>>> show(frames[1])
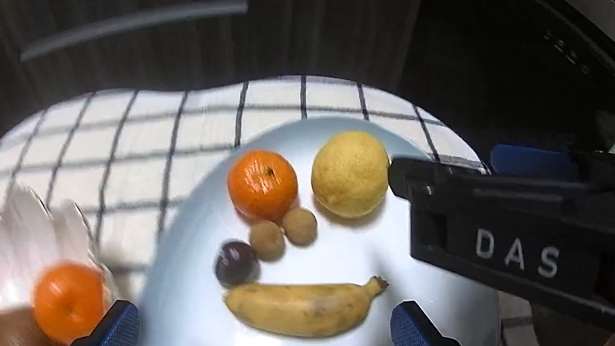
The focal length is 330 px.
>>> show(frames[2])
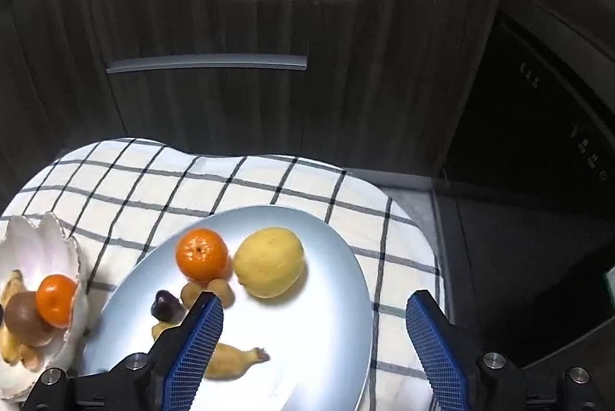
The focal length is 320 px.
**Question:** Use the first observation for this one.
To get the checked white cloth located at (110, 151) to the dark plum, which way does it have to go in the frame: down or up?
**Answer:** Down

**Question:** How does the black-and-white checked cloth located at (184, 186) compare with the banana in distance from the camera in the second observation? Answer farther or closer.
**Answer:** Farther

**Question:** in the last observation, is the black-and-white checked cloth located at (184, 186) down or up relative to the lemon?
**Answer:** Up

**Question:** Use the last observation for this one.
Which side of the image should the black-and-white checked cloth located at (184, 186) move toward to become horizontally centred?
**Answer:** Right

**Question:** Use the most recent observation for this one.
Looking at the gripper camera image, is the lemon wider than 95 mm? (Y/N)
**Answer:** N

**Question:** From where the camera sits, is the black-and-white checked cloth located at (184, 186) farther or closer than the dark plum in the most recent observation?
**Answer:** Farther

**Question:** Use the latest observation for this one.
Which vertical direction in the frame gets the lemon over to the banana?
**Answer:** Down

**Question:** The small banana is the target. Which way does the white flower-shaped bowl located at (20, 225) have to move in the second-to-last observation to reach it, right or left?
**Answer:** Right

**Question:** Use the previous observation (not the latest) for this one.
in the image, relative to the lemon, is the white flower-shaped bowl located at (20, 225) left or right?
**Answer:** Left

